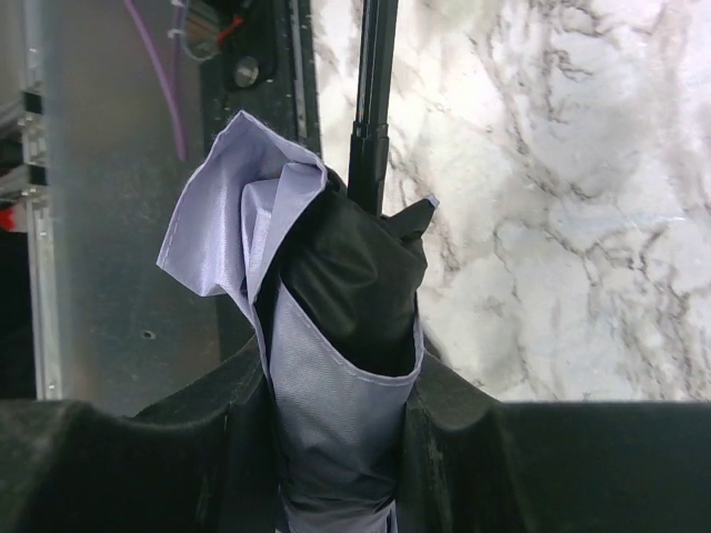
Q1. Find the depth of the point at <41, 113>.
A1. 694 mm

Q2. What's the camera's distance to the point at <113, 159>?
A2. 580 mm

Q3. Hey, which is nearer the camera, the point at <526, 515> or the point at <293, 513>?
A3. The point at <526, 515>

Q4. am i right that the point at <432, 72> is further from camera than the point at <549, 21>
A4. Yes

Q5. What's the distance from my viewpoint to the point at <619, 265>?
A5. 270 mm

